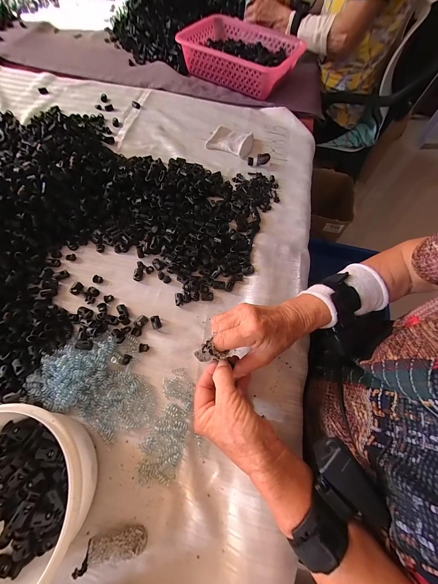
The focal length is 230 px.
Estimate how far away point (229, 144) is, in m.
0.494
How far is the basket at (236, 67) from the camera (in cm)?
55.0
